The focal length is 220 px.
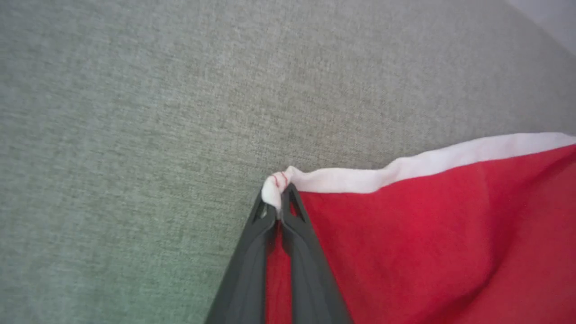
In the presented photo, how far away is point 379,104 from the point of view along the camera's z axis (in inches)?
5.25

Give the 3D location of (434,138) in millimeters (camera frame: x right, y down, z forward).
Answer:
(96, -12, 141)

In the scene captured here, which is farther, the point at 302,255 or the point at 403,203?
the point at 403,203

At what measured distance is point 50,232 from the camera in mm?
86

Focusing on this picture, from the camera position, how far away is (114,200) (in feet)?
0.305

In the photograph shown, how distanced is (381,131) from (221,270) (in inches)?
4.41

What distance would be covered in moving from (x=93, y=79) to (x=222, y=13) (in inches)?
2.79

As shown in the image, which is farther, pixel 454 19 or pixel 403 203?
pixel 454 19

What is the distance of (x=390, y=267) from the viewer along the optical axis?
11.2cm

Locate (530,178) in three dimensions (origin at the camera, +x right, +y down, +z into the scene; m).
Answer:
(0.172, 0.015, 0.147)

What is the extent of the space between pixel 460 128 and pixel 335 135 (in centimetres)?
9.9

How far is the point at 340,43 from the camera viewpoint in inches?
5.34

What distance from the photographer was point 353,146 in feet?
0.404

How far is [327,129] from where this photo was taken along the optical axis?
0.396 feet

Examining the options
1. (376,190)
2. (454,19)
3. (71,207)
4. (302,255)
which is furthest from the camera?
(454,19)

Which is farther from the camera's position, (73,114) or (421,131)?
(421,131)

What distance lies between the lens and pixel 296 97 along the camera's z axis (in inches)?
4.70

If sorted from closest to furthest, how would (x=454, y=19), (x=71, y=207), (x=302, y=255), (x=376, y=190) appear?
(x=302, y=255) → (x=71, y=207) → (x=376, y=190) → (x=454, y=19)

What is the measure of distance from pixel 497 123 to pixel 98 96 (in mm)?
257

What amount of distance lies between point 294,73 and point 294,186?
0.064 m

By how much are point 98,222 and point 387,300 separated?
5.38 inches

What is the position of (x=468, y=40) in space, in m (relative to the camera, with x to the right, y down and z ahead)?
(0.156, -0.100, 0.183)

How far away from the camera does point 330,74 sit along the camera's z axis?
0.128 meters
